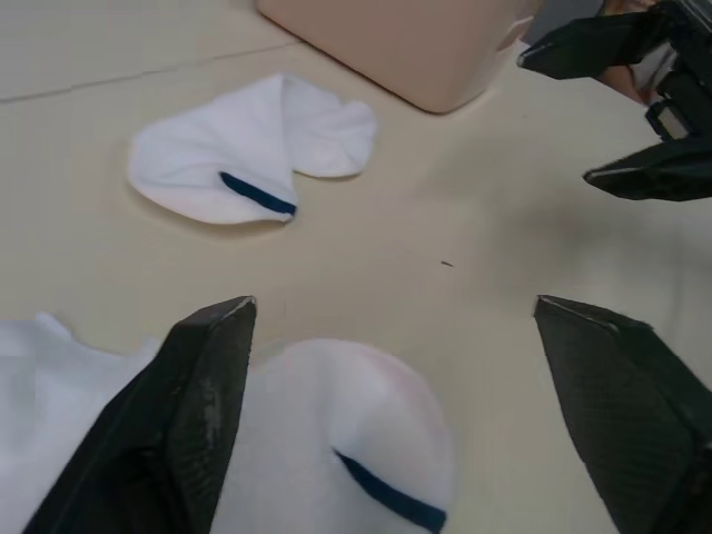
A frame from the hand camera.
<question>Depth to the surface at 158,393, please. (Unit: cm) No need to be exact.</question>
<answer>6 cm</answer>
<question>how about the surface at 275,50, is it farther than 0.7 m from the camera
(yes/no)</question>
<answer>no</answer>
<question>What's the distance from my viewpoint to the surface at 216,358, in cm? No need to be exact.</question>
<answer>8 cm</answer>
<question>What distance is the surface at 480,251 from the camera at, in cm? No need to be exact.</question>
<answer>25 cm</answer>
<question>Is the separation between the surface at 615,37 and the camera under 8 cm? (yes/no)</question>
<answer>no</answer>
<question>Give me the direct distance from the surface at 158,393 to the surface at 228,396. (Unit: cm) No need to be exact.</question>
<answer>2 cm</answer>
